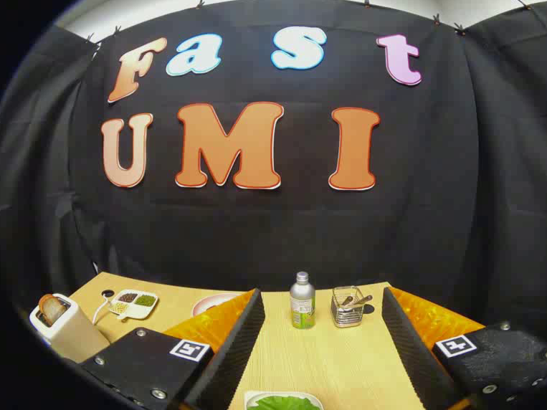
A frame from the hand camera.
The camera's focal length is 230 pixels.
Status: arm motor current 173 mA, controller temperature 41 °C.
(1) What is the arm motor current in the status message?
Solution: 173 mA
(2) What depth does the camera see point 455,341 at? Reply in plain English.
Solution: The estimated depth of point 455,341 from the camera is 0.053 metres.
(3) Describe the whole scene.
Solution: A light wood-coloured table stands in front of a black curtain with large colourful letters on it. On the table are a bottle, a wire basket with utensils, some dishes and a white toaster-like container with bread in it. The two jaws of a gripper, with orange parts, reach in from the bottom of the view.
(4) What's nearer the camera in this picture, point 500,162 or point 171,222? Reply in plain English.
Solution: Of point 500,162 and point 171,222, the shallower in depth is point 500,162.
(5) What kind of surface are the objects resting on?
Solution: They are on a light, wood-coloured tabletop.
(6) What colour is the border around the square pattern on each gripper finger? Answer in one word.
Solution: White
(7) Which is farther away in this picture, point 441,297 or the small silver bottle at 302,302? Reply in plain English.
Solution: Comparing how far point 441,297 and the small silver bottle at 302,302 are from the camera, the farther is point 441,297.
